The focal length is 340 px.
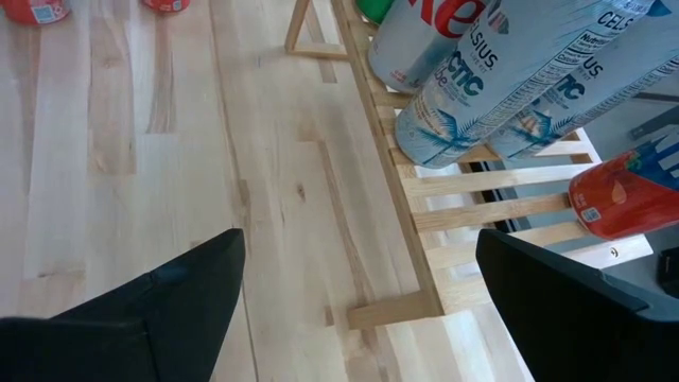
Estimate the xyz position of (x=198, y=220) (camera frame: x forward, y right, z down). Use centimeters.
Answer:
(35.5, -14.2, 3.3)

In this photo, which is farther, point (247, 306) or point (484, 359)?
point (484, 359)

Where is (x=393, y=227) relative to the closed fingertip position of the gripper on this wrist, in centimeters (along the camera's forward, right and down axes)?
(32.2, 6.0, 3.1)

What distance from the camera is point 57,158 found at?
332 mm

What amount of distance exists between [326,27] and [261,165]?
0.274 m

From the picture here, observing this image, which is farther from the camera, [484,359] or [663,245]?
[663,245]

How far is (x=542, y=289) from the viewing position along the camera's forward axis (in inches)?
3.09

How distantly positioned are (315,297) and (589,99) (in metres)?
0.292

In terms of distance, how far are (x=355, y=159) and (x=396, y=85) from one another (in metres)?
0.184

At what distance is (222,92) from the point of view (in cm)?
42.7

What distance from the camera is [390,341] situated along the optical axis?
37.1 cm

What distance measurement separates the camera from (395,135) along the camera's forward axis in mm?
265

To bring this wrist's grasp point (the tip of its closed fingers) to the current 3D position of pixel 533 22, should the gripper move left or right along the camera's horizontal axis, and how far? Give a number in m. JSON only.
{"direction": "right", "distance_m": 0.079}

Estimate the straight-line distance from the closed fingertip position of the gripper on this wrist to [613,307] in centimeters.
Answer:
6.2

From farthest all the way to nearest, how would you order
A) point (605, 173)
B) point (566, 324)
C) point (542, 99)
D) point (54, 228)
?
1. point (54, 228)
2. point (605, 173)
3. point (542, 99)
4. point (566, 324)

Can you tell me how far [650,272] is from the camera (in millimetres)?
1805

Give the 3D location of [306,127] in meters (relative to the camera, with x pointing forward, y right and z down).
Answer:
(0.448, -0.040, -0.078)

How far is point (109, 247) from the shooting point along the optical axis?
0.317 m

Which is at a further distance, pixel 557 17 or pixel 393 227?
pixel 393 227

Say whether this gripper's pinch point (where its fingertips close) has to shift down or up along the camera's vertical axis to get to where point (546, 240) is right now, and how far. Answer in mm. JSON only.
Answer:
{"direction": "down", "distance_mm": 24}

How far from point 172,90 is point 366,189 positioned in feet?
0.860

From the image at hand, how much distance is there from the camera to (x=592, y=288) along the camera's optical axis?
0.221ft

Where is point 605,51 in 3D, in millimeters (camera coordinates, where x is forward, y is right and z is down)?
(210, 165, -84)

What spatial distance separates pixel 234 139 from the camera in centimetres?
40.6

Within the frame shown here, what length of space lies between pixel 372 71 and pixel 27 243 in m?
0.333

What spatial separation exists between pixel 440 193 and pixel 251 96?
28.5 cm

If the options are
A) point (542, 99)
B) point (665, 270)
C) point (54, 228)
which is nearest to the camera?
point (542, 99)
